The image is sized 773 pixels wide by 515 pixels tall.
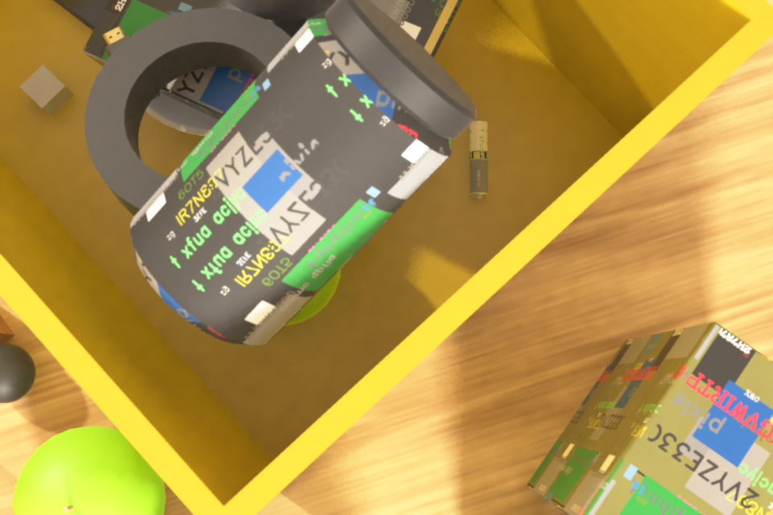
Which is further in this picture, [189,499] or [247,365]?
[247,365]

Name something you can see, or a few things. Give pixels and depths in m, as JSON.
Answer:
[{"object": "battery", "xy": [478, 159], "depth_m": 0.636}, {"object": "jar", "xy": [299, 174], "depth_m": 0.419}]

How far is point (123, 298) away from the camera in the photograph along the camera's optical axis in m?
0.62

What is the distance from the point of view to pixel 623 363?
0.59 metres

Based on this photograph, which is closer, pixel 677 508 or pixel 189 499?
pixel 189 499

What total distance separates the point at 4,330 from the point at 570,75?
0.36 m

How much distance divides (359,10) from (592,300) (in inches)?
11.26

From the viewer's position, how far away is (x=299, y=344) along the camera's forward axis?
2.078ft

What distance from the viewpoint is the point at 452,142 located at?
648mm

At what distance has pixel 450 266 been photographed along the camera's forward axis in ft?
2.10

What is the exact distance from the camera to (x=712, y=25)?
1.514ft

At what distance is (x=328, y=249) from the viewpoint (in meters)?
0.44

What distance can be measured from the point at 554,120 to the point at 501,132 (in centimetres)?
3.3

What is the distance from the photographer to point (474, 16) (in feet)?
2.16

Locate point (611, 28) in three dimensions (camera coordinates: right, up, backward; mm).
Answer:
(113, 115, -547)

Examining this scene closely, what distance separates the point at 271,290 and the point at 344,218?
1.68 inches

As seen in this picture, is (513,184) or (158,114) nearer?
(158,114)

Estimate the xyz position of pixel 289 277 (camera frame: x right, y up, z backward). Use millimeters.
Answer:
(-39, -8, -439)
